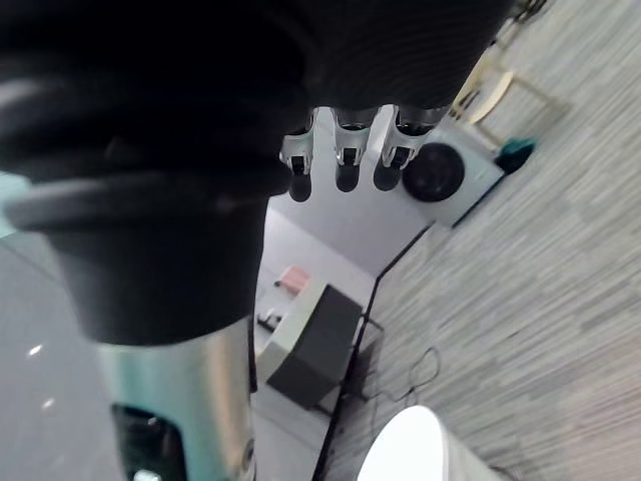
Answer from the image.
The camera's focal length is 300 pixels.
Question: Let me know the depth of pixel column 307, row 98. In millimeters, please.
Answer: 63

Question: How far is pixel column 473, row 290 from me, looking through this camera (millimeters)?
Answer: 1627

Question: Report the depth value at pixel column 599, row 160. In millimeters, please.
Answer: 1249

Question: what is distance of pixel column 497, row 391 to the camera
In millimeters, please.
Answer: 1073

